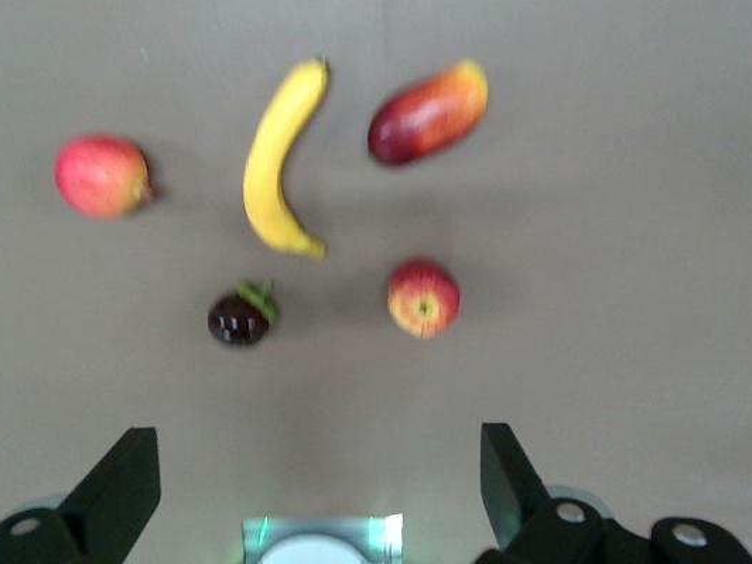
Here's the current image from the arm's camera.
Versus the apple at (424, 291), is the banana further right or further left in the image?
Answer:
left
Down or up in the picture: which way must the apple go to end up at the banana?
Answer:
up
